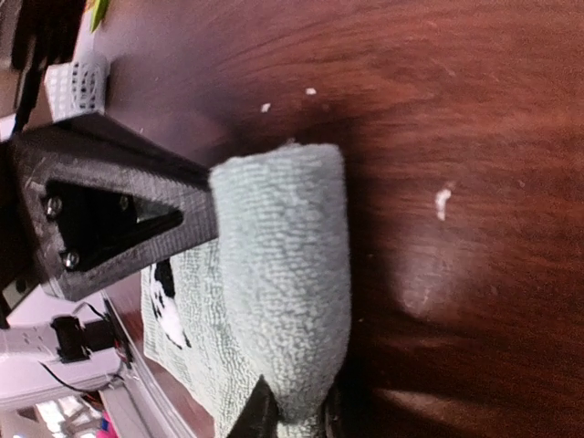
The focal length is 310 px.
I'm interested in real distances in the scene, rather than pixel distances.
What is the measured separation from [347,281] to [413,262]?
0.02 metres

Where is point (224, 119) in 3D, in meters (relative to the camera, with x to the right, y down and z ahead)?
(-0.030, -0.040, 0.121)

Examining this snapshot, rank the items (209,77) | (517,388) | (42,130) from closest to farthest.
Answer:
(517,388) < (42,130) < (209,77)

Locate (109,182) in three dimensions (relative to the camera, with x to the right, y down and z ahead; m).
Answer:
(-0.057, -0.010, 0.083)

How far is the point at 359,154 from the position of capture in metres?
0.08

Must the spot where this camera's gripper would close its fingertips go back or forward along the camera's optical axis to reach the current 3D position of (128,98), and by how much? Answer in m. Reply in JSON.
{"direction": "forward", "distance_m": 0.154}

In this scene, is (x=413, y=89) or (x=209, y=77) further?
(x=209, y=77)

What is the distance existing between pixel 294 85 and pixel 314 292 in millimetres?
62

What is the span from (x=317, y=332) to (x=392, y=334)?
0.02 metres

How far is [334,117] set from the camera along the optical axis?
81 mm

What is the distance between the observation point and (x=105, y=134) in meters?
0.10

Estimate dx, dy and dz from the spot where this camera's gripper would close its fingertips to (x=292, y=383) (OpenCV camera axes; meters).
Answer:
(-0.003, -0.015, -0.026)

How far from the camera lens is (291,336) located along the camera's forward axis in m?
0.07

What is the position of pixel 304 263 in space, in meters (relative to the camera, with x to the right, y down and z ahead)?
(0.002, 0.010, 0.066)

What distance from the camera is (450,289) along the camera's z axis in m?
0.06

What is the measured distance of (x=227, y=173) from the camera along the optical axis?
0.07 m

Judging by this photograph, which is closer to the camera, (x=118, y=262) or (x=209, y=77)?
(x=118, y=262)

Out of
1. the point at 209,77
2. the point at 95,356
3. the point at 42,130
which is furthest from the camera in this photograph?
the point at 95,356

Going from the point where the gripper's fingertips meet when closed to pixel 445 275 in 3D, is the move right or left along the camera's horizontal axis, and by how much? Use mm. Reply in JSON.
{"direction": "right", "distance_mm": 32}

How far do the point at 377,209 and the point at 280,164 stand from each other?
0.03m

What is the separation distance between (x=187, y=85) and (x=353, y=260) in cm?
12.6

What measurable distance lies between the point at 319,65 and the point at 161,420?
1.679 feet

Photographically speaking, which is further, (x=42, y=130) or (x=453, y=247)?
(x=42, y=130)

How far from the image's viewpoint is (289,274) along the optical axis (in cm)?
6.6

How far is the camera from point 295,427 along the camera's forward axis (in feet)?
0.23

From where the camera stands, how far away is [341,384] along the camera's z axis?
0.298ft

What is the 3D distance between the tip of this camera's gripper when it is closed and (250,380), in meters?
0.02
